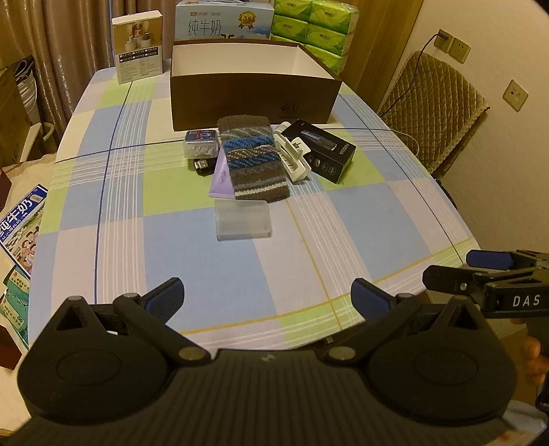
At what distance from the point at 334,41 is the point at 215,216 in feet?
2.287

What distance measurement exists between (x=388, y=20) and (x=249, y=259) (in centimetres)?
110.5

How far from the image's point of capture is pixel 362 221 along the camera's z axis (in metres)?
0.401

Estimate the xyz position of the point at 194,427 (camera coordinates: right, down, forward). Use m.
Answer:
(-0.014, 0.040, 0.035)

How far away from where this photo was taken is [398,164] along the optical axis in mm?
521

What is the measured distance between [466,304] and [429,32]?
4.046ft

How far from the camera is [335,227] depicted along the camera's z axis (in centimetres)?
38.5

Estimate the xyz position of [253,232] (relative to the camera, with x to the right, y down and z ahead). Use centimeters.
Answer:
(-1.9, 1.9, 34.5)

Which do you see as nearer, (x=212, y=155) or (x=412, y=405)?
(x=412, y=405)

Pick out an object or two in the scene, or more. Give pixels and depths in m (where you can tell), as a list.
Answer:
- quilted chair (432, 102): 0.800 m
- striped knitted pouch (255, 161): 0.388 m
- open brown box (254, 100): 0.457 m
- clear plastic case (242, 219)
- purple sachet (221, 178): 0.385 m
- black USB stick (204, 165): 0.394 m

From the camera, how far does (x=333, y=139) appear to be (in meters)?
0.455

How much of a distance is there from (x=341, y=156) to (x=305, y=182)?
8.0 cm

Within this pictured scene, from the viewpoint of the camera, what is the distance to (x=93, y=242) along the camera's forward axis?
0.990ft

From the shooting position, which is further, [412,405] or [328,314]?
[328,314]

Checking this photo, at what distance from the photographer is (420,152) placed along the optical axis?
2.981 ft

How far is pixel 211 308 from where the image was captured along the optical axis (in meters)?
0.285

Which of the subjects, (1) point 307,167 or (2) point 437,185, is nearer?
(1) point 307,167

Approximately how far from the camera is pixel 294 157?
40.8cm
